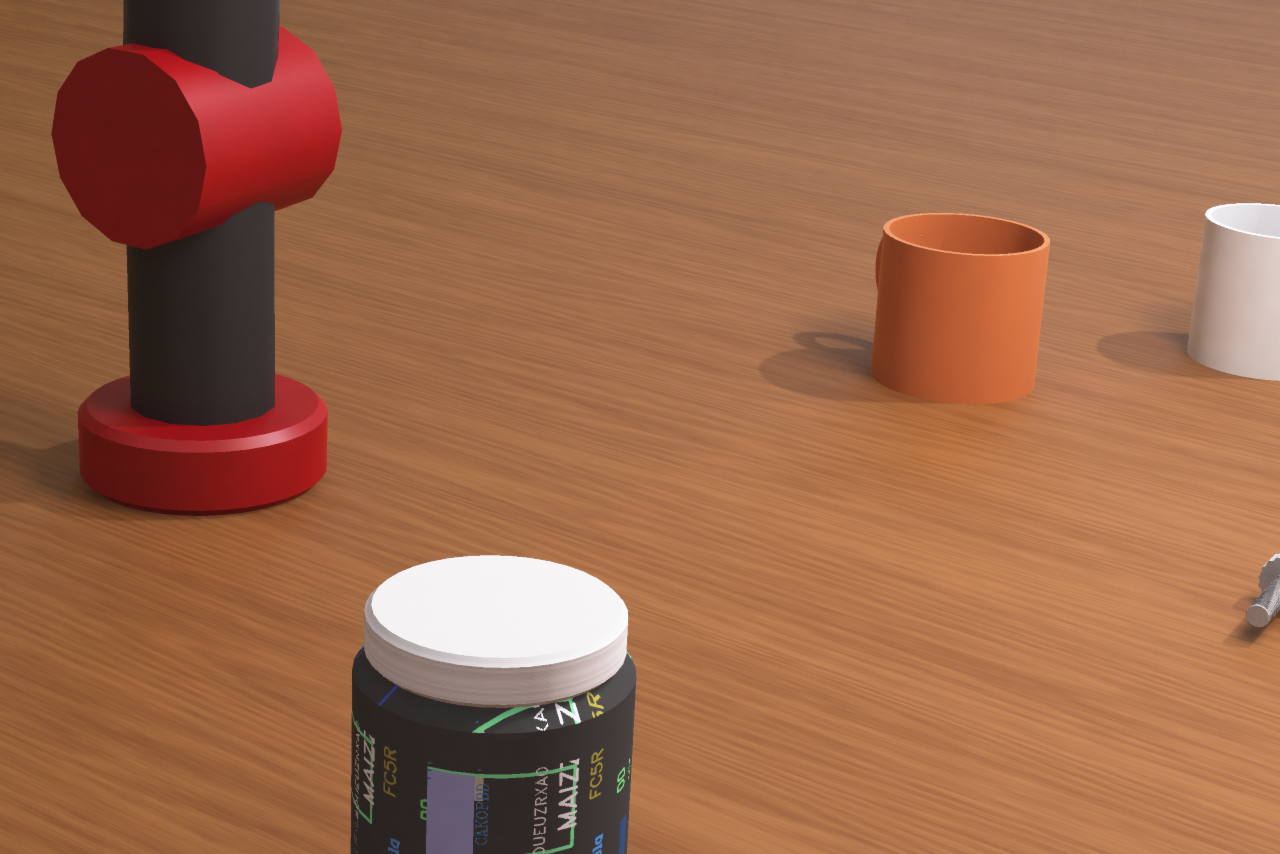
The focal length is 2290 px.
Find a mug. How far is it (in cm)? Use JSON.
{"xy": [959, 307], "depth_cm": 118.1}
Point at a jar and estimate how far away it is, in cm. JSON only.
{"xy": [492, 712], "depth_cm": 61.8}
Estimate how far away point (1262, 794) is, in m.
0.81
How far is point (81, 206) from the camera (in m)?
0.98
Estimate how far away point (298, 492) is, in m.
1.02
